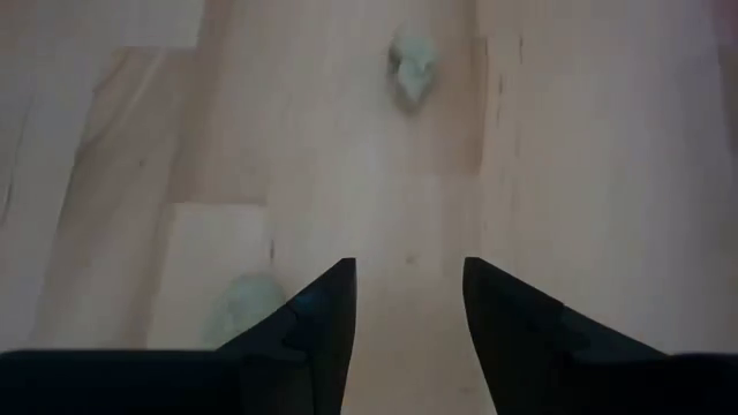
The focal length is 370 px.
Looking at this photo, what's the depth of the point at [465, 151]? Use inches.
6.6 inches
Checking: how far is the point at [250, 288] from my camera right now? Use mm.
153 millimeters
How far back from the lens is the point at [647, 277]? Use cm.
15.3 centimeters
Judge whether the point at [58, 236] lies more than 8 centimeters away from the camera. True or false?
true
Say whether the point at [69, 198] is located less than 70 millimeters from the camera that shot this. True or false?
false
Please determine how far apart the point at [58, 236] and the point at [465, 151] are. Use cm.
18.2 centimeters
